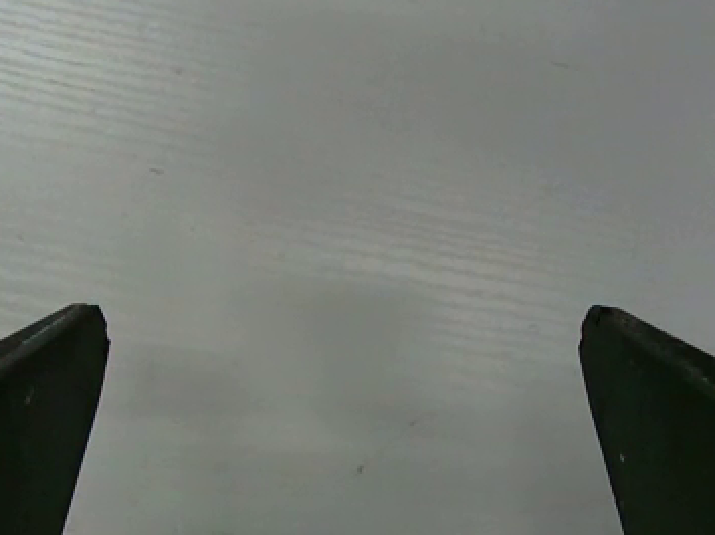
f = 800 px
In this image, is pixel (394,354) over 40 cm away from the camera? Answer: nope
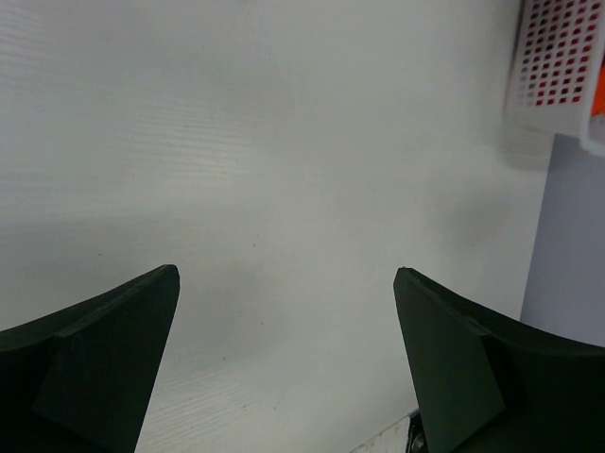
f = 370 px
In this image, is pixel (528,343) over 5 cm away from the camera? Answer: yep
